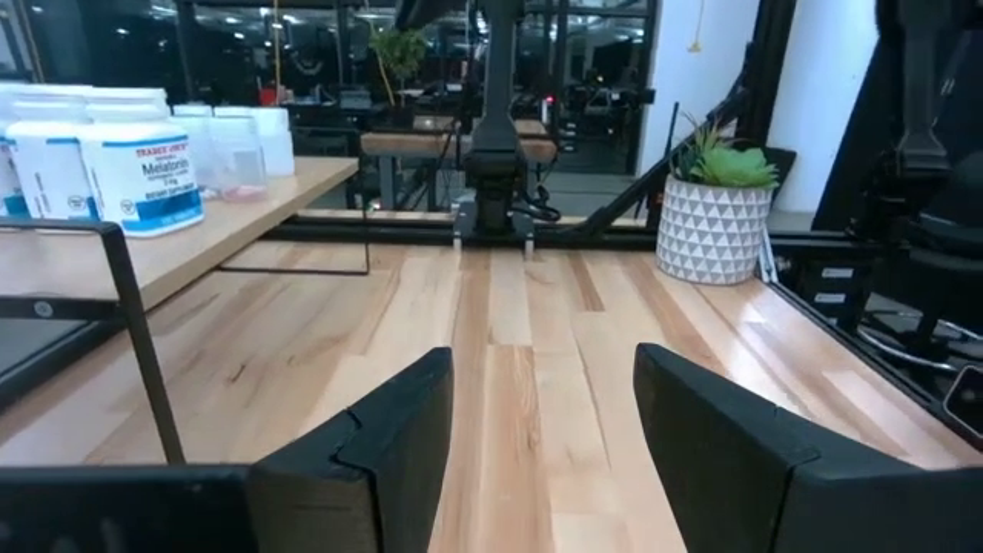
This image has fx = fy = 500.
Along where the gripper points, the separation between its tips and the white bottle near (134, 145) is 18.9 centimetres.
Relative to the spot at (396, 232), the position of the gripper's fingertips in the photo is lower.
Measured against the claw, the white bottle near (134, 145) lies left.
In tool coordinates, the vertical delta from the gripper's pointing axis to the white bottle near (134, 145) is 3.3 centimetres up.
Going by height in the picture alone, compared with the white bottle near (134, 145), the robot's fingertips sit lower.
